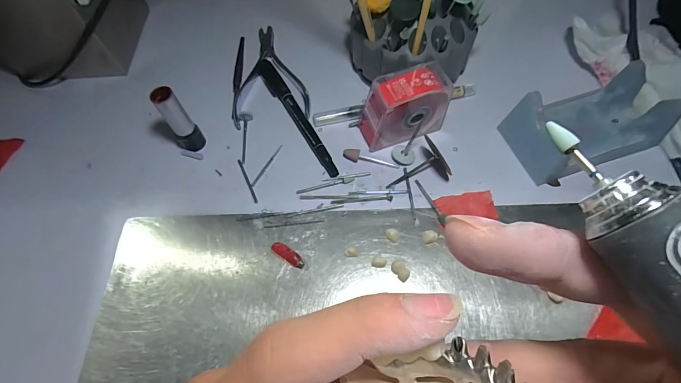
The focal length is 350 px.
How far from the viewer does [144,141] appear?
11.89 inches

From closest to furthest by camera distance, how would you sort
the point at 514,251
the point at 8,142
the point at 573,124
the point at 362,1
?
the point at 514,251
the point at 362,1
the point at 573,124
the point at 8,142

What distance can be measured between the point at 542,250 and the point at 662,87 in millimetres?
329

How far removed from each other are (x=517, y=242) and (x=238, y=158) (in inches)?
9.64

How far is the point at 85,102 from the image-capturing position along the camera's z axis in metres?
0.33

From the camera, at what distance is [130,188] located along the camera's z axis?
280mm

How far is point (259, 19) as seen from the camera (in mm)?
377

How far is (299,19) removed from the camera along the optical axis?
376 mm

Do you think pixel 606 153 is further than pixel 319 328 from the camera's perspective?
Yes

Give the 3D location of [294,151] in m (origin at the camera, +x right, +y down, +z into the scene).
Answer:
(-0.038, -0.033, 0.291)

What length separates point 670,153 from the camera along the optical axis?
267 millimetres

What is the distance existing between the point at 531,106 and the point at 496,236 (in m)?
0.21

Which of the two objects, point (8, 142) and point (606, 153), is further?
point (8, 142)

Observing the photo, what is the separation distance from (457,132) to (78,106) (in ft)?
1.12

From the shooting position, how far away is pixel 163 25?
0.37 m

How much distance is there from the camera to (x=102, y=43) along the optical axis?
307 millimetres

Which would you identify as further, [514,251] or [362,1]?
[362,1]

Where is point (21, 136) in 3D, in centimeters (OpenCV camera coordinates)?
(-28.3, -4.9, 31.2)

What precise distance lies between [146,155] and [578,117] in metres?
0.35

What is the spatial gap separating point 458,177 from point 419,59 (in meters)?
0.10

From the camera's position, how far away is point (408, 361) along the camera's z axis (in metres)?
0.10

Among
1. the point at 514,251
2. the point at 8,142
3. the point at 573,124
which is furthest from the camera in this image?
the point at 8,142

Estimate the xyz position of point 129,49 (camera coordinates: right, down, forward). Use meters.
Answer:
(-0.206, -0.138, 0.342)
